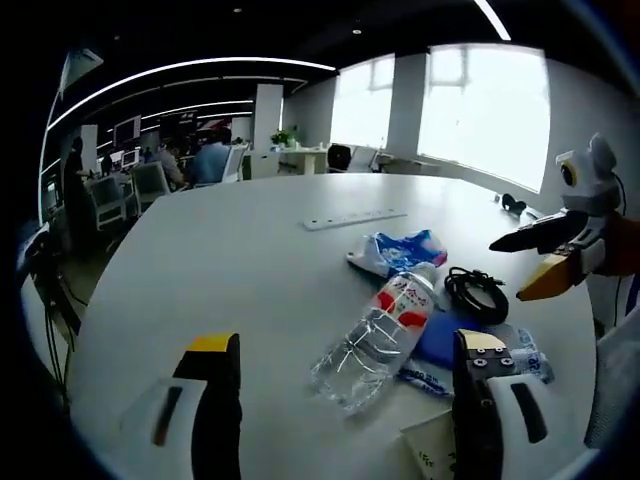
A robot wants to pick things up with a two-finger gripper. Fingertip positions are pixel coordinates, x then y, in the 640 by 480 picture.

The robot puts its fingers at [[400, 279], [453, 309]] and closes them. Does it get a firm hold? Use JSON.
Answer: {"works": false, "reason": "off_balance"}

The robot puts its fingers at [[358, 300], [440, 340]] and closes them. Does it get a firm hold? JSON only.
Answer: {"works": true}

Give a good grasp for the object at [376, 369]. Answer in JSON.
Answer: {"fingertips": [[369, 297], [434, 338]]}

